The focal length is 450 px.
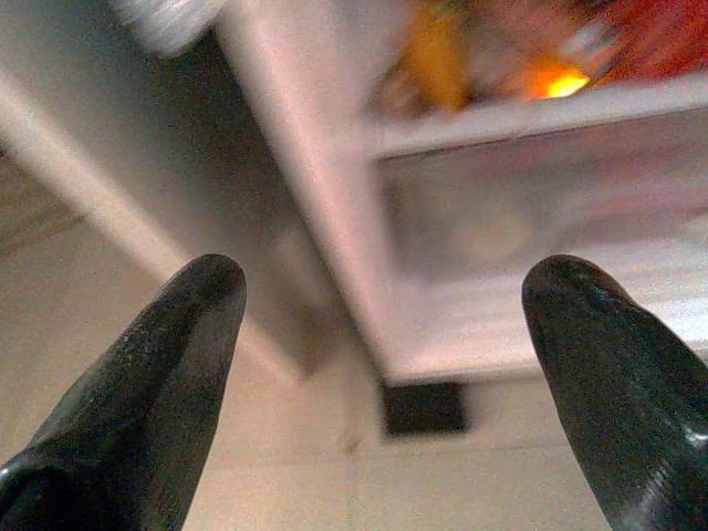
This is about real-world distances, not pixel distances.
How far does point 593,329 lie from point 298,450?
650mm

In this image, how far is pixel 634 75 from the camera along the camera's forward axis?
1.113 ft

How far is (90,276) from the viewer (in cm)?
85.9

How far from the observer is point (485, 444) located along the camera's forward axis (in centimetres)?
62.1

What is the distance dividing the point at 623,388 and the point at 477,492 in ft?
2.002

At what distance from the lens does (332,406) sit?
0.678 meters

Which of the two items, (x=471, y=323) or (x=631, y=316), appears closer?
(x=631, y=316)

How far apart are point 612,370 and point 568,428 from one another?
2.1cm

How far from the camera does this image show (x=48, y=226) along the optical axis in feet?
3.047

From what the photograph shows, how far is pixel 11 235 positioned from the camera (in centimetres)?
92.9

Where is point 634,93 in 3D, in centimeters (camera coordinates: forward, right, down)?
(33.9, 20.8, -12.8)

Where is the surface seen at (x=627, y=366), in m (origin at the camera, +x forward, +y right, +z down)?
(0.067, 0.040, 0.015)

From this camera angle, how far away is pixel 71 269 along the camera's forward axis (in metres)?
0.871

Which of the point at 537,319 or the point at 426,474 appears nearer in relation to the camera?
the point at 537,319

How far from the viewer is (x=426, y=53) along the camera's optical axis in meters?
0.343

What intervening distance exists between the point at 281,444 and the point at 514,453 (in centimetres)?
33.0

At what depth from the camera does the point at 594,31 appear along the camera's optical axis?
0.337 meters

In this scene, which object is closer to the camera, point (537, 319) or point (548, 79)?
point (537, 319)

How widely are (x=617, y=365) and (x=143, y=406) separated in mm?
69

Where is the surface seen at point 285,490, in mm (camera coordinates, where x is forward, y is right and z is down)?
(633, -102, 319)

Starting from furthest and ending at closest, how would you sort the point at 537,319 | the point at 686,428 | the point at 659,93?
the point at 659,93, the point at 537,319, the point at 686,428

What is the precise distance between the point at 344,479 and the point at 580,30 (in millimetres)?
589

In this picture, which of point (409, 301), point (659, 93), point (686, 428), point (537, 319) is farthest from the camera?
point (409, 301)
